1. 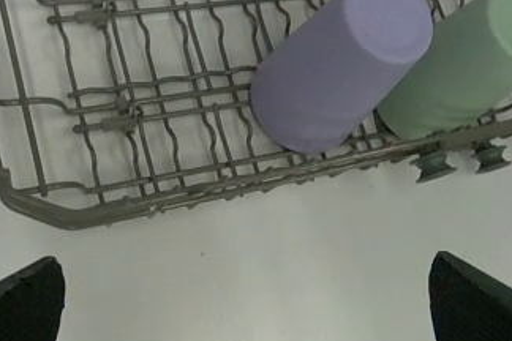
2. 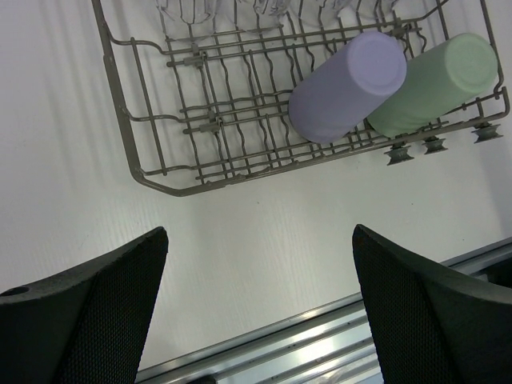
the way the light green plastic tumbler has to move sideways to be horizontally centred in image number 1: left.
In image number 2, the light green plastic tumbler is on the right.
